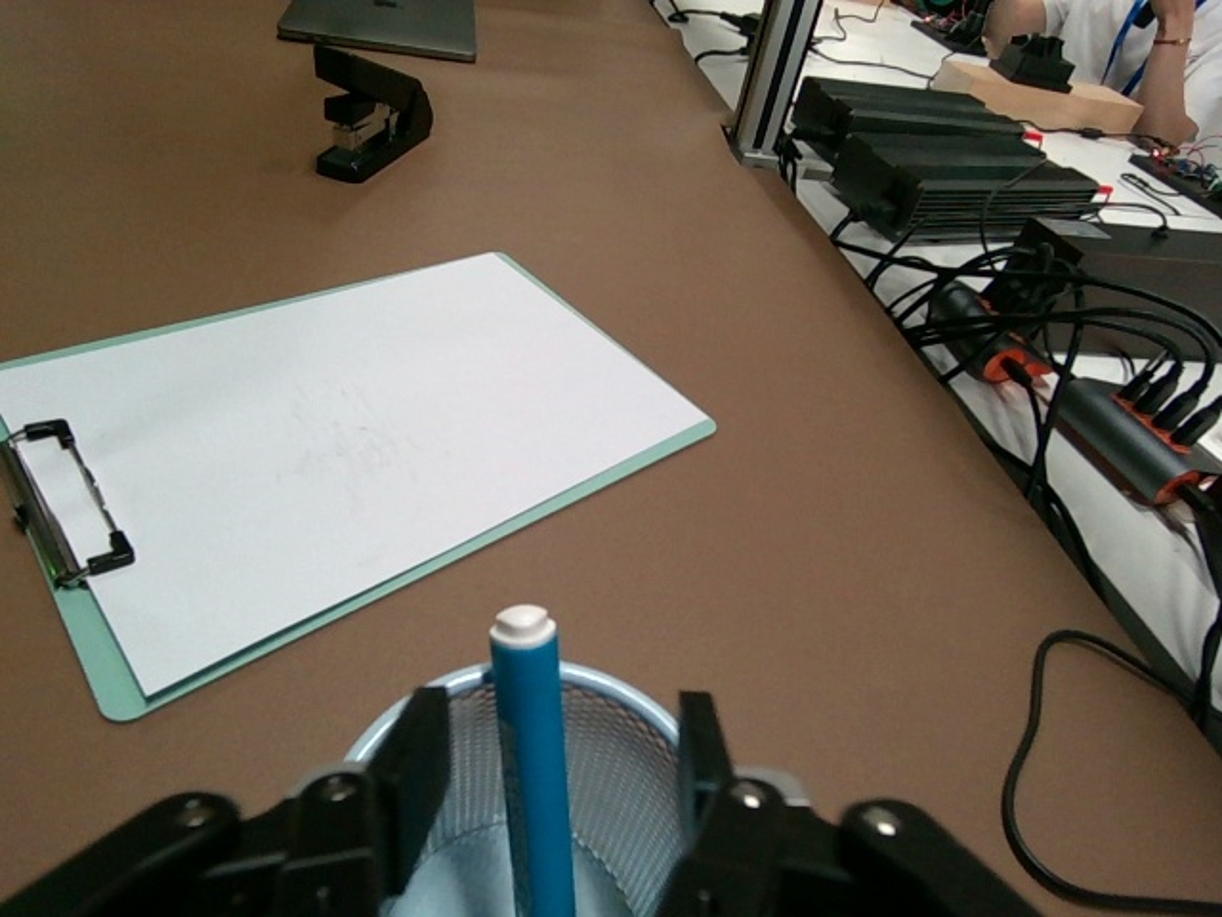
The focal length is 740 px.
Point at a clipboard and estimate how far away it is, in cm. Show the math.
Pixel: (340, 440)
Opposite edges: (36, 557), (566, 305)
Apparent size = √((566 - 36)² + (557 - 305)²) = 587 px
Physical size ≈ 31.1 cm
Depth = focal length × physical size / apparent size = 740 × 31.1 / 587 = 39.2 cm
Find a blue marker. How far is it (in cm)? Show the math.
Pixel: (524, 631)
Opposite edges: (502, 764), (563, 760)
Apparent size = √((563 - 502)² + (764 - 760)²) = 61 px
Physical size ≈ 1.4 cm
Depth = focal length × physical size / apparent size = 740 × 1.4 / 61 = 17.0 cm
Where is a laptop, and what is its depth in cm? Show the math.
Pixel: (447, 29)
Opposite edges: (277, 31), (474, 31)
Apparent size = 474 - 277 = 197 px
Physical size ≈ 22.8 cm
Depth = focal length × physical size / apparent size = 740 × 22.8 / 197 = 85.6 cm
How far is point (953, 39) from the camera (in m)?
1.550
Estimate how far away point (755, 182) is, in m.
0.722
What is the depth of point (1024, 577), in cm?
37.7
